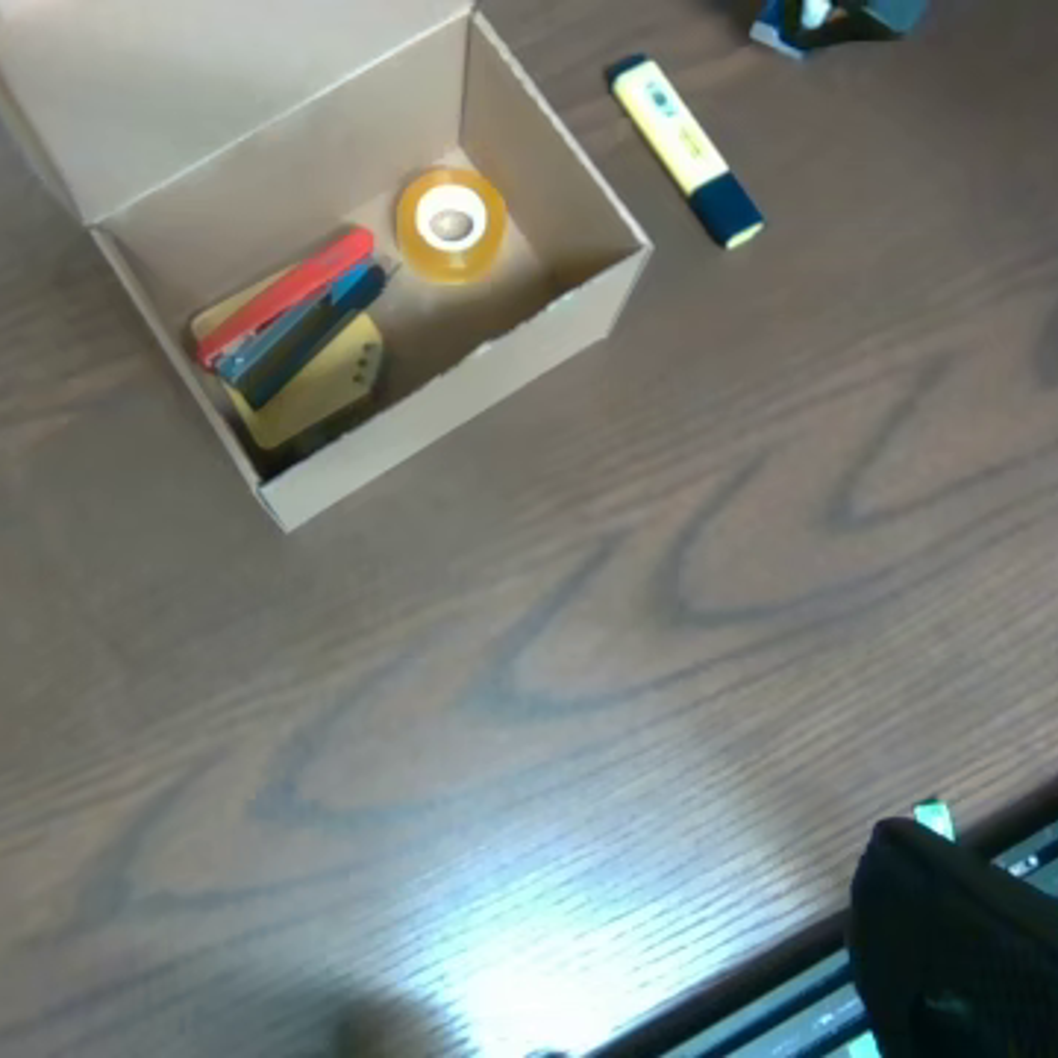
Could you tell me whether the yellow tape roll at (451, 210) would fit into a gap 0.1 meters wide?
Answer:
yes
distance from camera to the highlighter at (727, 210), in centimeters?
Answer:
about 48.3 centimeters
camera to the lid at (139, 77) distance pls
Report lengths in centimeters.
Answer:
about 41.4 centimeters
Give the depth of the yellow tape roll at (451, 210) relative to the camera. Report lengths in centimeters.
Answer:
about 48.7 centimeters
